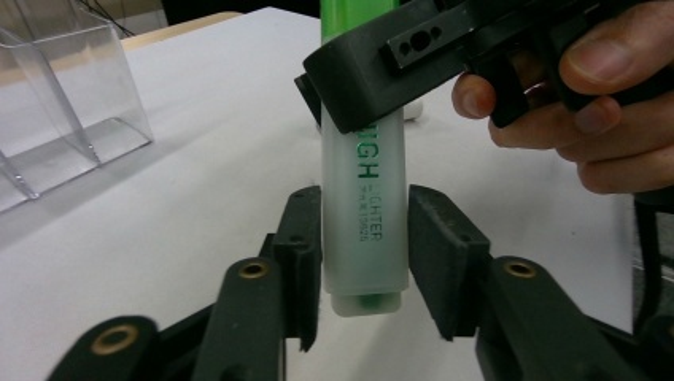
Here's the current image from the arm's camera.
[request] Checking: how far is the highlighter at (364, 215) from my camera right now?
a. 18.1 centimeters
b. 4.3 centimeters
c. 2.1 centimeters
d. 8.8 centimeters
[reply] d
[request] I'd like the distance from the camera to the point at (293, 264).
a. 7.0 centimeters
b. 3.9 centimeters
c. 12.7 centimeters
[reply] a
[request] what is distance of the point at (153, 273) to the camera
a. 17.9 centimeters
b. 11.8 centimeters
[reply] a
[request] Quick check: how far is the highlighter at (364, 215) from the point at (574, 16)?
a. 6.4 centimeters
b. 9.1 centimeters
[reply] b
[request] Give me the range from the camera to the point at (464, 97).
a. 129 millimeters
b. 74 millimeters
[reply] a
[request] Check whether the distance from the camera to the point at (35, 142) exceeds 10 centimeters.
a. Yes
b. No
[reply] a
